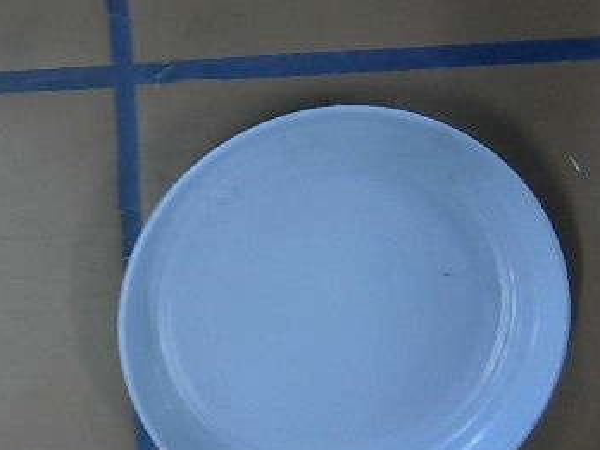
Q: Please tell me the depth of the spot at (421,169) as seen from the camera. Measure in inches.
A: 13.3 in.
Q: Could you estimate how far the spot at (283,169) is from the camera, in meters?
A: 0.329 m from the camera.
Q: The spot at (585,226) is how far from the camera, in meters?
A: 0.351 m or so.
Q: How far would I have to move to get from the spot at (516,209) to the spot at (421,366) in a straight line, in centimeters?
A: ~7.9 cm
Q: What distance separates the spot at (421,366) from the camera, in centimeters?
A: 36.2 cm, roughly.
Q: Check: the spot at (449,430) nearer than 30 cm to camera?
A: no
